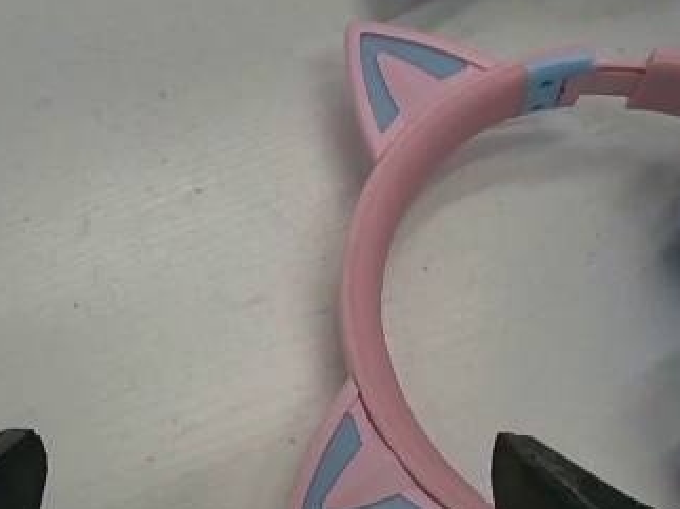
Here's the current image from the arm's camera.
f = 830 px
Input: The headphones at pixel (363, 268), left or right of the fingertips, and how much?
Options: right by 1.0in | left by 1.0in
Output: right by 1.0in
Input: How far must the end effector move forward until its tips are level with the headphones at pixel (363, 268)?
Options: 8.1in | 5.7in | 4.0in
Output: 4.0in
